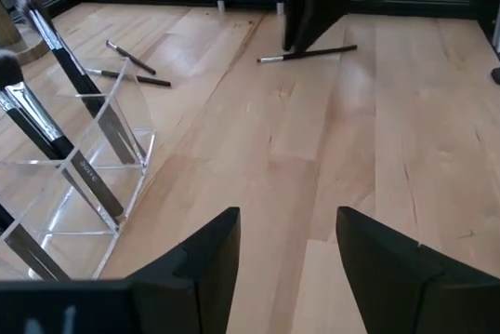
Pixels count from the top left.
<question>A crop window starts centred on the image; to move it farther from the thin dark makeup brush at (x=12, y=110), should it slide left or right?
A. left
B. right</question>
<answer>B</answer>
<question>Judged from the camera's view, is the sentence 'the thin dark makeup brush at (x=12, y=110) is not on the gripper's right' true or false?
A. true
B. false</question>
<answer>A</answer>
